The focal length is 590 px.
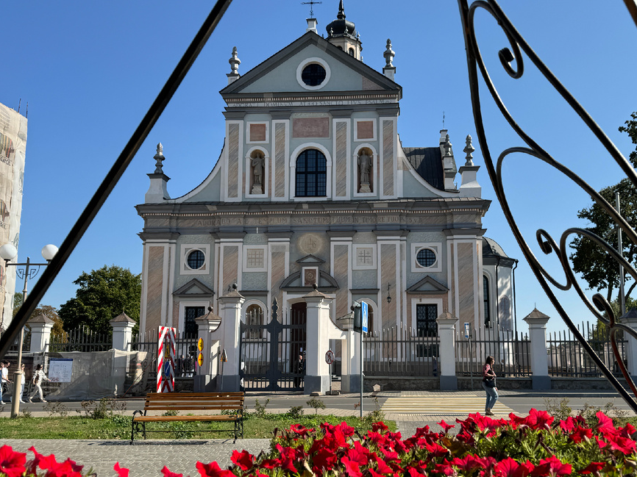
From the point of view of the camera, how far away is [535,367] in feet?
62.6

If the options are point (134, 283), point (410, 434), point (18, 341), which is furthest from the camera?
point (134, 283)

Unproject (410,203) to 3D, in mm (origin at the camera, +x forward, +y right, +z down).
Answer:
(27142, 4223, -1581)

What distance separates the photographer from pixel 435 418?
1110cm

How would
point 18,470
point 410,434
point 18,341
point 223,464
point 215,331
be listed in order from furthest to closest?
point 215,331 > point 18,341 > point 410,434 > point 223,464 > point 18,470

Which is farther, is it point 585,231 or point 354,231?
point 354,231

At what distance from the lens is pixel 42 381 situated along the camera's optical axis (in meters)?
19.0

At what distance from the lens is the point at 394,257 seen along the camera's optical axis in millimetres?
26855

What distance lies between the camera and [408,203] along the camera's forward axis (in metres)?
27.1

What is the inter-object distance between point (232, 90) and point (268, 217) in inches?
267

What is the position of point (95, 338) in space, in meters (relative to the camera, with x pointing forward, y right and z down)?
(21.69, -8.01, 3.63)

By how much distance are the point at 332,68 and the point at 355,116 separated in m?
2.72

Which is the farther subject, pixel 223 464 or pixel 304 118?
pixel 304 118

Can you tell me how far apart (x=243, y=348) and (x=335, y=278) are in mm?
7691

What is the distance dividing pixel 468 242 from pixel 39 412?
18.7 m

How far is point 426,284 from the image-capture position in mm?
26317

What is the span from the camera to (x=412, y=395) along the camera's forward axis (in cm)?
1772

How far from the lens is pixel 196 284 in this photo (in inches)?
1073

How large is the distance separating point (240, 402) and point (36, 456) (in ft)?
23.6

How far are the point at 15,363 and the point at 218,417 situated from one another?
14598 mm

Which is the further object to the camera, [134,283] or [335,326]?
[134,283]

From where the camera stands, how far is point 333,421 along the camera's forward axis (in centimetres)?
1066

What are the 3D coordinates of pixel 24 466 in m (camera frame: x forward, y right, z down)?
(2.51, -1.23, 0.96)
